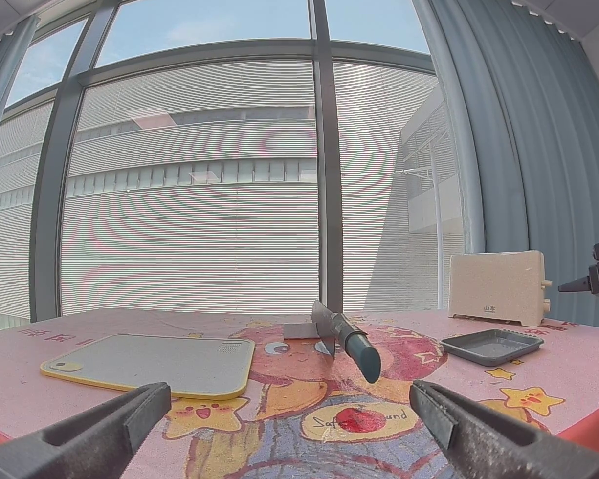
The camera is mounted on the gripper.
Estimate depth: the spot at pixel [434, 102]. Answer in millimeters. About 1051 mm from the camera.
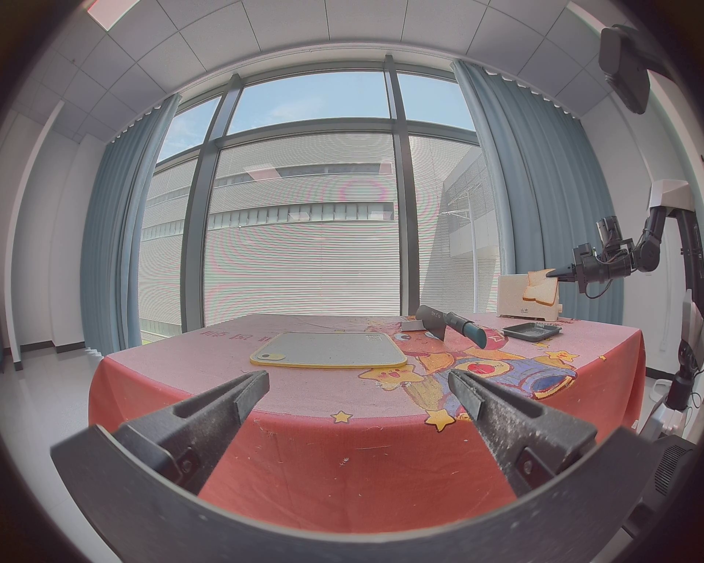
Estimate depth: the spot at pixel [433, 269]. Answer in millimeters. About 1012 mm from the camera.
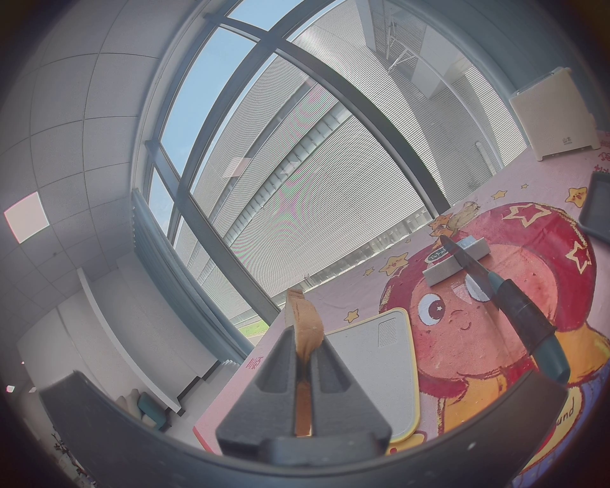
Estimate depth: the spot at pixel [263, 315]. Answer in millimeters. About 1192 mm from the camera.
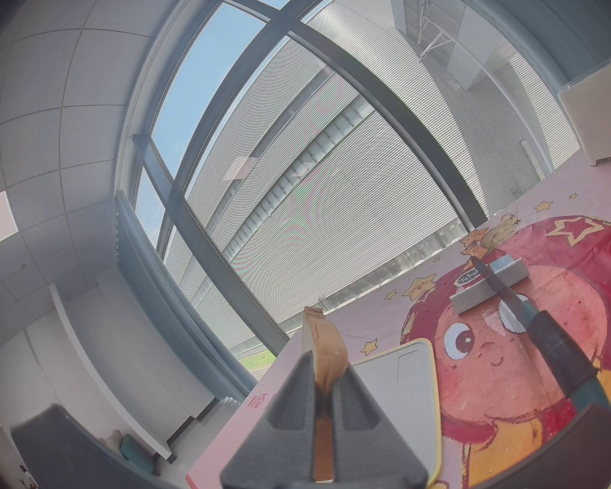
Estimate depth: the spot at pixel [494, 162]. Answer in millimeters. About 472 mm from the camera.
